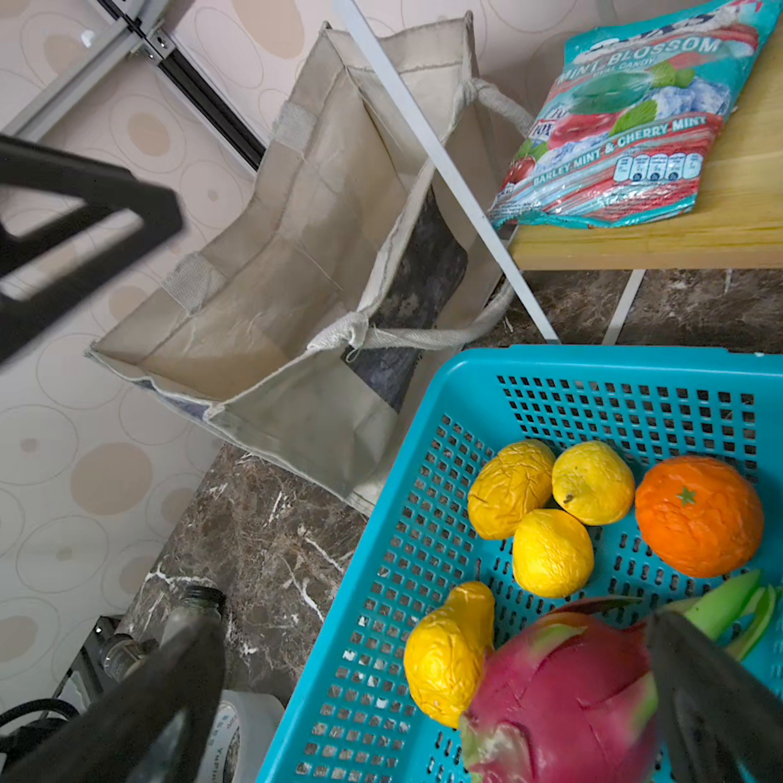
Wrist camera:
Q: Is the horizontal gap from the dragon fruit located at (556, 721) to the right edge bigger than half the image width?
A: no
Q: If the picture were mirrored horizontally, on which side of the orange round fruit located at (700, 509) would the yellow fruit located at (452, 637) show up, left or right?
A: right
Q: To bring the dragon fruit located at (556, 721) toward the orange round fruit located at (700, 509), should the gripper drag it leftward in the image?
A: no
